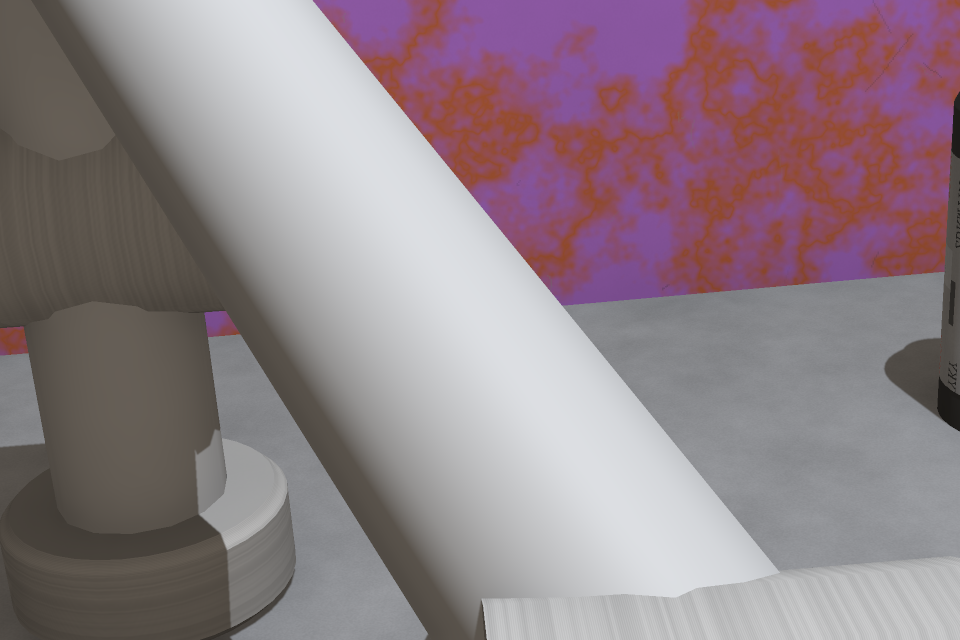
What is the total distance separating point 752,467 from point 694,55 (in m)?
0.22

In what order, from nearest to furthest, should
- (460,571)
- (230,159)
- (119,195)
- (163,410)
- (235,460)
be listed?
(460,571) → (230,159) → (119,195) → (163,410) → (235,460)

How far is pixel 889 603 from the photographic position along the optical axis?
22.5 centimetres

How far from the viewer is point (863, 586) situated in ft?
0.76

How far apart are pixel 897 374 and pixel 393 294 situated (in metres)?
0.41

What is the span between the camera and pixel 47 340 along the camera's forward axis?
0.46 metres

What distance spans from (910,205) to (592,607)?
0.54 m

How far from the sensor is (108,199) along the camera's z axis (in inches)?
16.93

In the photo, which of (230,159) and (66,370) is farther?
(66,370)

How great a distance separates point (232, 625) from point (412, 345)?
0.24 meters

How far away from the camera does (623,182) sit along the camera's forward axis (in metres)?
0.71

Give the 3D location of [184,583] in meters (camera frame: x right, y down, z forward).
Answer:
(-0.091, 0.081, 0.465)

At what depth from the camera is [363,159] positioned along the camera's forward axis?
0.29 meters

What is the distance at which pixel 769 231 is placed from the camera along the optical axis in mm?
728

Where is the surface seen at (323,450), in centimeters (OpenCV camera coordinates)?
(-2.9, 2.4, 28.1)

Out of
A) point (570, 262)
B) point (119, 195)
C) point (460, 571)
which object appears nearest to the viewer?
point (460, 571)

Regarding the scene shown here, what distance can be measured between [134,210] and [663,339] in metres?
0.32

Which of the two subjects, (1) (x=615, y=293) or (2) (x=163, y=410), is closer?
(2) (x=163, y=410)

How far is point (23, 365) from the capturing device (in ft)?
2.31

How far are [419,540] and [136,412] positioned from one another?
0.23 meters

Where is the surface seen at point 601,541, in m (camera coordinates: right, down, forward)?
(0.019, 0.035, 0.238)

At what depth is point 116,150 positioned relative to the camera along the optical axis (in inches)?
17.01

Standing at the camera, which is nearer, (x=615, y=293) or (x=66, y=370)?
(x=66, y=370)
